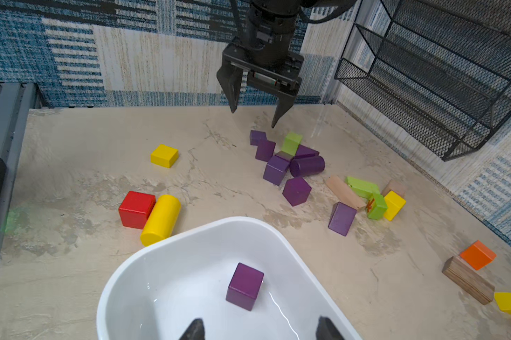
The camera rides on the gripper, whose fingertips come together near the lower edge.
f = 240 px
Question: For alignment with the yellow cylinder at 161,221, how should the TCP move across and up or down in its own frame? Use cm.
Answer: It's 11.4 cm left and 4.9 cm down.

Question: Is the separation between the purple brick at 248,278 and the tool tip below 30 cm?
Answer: yes

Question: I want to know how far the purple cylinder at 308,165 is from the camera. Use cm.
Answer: The purple cylinder at 308,165 sits about 41.1 cm away.

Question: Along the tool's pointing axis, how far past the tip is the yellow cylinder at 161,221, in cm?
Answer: Approximately 16.4 cm.

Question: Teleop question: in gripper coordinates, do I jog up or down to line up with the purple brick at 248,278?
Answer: Move the gripper down.

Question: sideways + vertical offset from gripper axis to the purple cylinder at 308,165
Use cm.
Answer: Go 7.9 cm right and 4.4 cm down.

